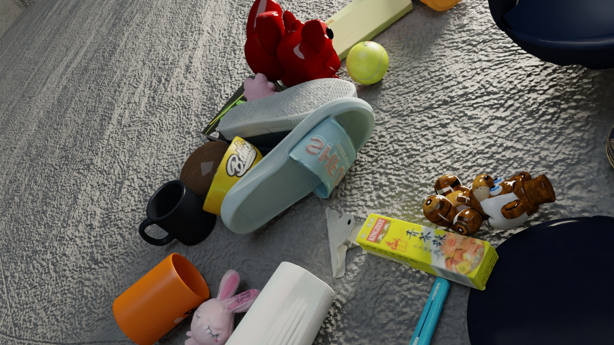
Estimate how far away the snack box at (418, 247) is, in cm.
46.4
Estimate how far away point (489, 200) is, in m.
0.414
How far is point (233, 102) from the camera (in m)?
0.795
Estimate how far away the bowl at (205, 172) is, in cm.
73.5
